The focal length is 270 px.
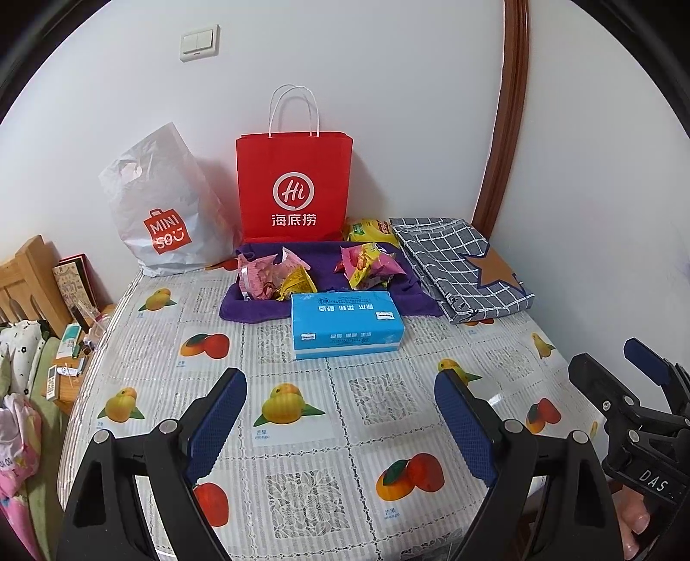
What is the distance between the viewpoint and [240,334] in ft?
1.307

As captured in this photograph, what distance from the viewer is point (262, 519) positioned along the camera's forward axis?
195 millimetres

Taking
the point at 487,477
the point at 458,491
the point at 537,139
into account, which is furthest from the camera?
the point at 537,139

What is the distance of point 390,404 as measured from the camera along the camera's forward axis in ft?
1.049

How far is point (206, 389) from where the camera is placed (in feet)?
1.030

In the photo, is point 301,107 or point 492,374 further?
point 301,107

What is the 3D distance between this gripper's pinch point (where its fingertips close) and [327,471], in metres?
0.194

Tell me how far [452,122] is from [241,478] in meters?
0.847

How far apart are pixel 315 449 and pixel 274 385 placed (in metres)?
0.106

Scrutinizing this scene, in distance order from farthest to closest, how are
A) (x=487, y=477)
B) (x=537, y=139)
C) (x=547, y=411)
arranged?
(x=537, y=139)
(x=547, y=411)
(x=487, y=477)

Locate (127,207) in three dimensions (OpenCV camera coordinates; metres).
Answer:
(-0.422, -0.183, 0.372)

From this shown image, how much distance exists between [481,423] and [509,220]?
0.786 metres

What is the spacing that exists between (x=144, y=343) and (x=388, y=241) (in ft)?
1.857

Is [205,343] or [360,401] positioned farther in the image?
[205,343]

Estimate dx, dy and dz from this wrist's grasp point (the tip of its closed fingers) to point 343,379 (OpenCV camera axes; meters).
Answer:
(0.004, 0.074, 0.221)

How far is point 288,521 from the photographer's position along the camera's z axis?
0.197m

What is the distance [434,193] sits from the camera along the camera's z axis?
0.682 m

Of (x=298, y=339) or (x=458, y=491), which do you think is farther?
(x=298, y=339)

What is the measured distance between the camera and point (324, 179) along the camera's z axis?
0.494 metres

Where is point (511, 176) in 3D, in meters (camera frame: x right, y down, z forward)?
(0.501, -0.362, 0.595)

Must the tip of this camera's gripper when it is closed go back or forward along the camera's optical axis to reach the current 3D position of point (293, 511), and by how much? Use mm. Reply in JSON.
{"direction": "forward", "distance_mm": 77}

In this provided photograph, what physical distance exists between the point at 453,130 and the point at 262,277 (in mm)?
623

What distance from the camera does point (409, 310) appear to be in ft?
1.512

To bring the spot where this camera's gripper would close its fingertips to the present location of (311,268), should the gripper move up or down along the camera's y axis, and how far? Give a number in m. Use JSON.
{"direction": "up", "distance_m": 0.101}

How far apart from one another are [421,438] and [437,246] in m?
0.478

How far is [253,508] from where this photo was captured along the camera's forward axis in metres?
0.203

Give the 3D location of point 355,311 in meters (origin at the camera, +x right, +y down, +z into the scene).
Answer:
(0.021, 0.016, 0.372)
